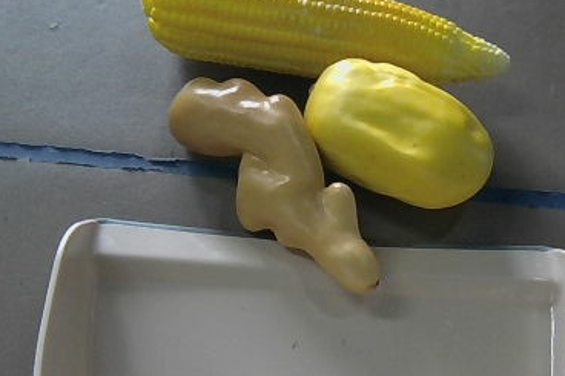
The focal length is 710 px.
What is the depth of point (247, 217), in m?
0.330
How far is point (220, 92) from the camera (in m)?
0.334
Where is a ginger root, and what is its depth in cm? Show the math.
Position in the image: (220, 120)
Opposite edges: (202, 78), (366, 292)
Apparent size = sqrt((366 - 202)^2 + (292 - 78)^2) = 270 px
True size: about 13.0 cm
Depth = focal length * true size / apparent size = 710 * 13.0 / 270 = 34.2 cm
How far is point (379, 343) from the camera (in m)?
0.322
